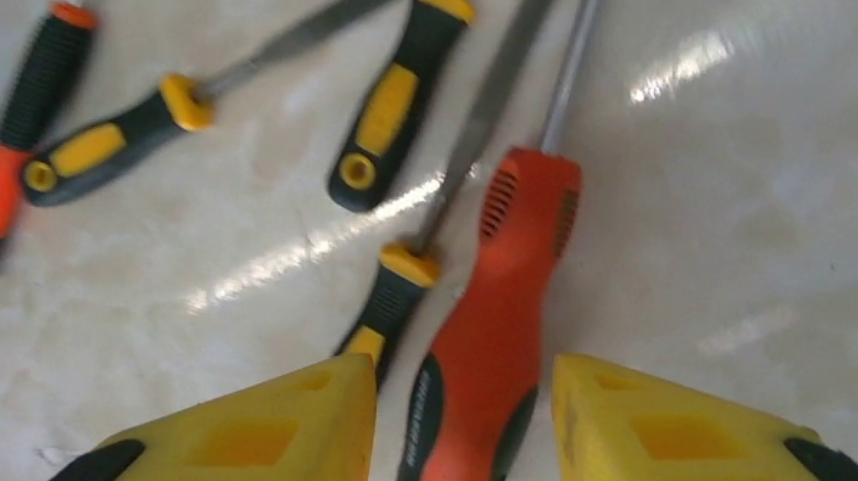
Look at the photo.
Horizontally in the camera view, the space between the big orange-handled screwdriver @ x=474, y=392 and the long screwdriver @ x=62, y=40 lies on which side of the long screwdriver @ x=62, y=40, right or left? Right
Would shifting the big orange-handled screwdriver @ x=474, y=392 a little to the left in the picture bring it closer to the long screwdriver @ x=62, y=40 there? Yes
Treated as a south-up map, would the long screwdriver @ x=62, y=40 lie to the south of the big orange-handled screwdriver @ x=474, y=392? Yes
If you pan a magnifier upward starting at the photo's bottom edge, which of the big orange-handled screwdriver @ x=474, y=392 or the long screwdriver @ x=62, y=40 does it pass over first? The big orange-handled screwdriver
